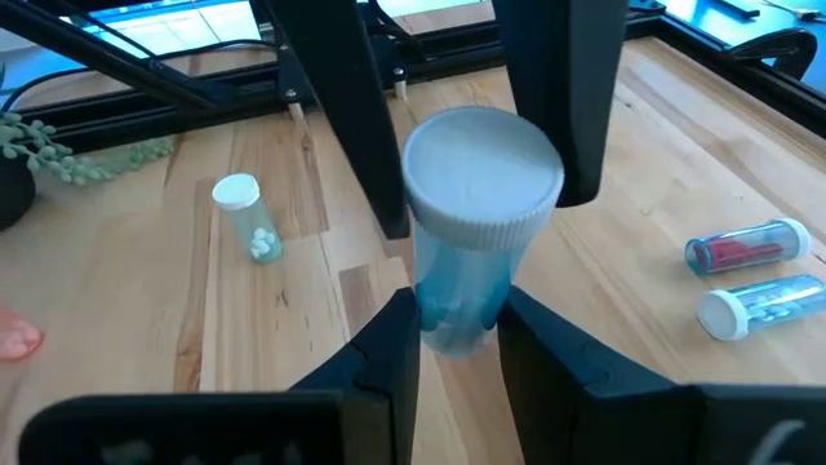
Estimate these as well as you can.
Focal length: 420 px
The estimated length of the bottle near <236, 191> is 6.5 cm.
To fit around the bottle near <236, 191>, the fingers should spread 2.3 cm.
Looking through the camera, the bottle near <236, 191> is about 25.1 cm away.
